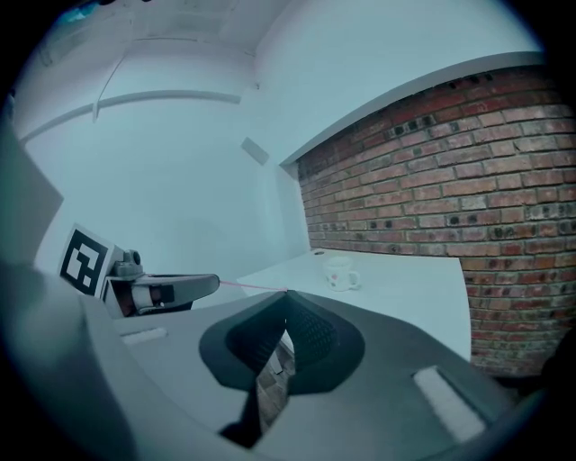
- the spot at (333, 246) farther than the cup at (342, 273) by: 46.4 centimetres
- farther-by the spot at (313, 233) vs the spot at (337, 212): 20.0 centimetres
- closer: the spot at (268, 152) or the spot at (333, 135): the spot at (333, 135)
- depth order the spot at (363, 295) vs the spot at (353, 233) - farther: the spot at (353, 233)
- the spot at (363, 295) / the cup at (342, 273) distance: 9.1 centimetres
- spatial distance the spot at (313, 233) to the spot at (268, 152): 67.0 centimetres
